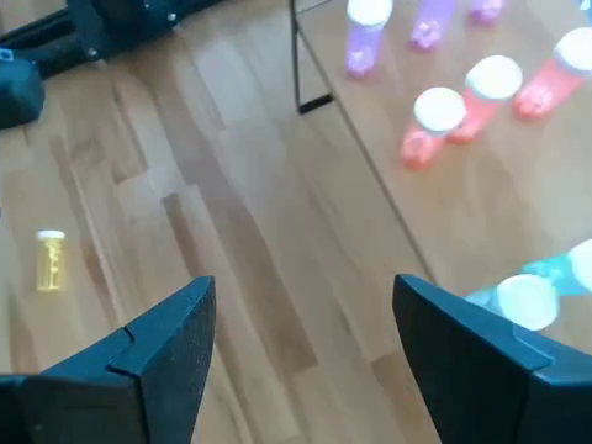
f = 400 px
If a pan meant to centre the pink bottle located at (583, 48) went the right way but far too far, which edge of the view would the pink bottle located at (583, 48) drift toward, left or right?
left
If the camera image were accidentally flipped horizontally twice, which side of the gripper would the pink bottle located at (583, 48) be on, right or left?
right
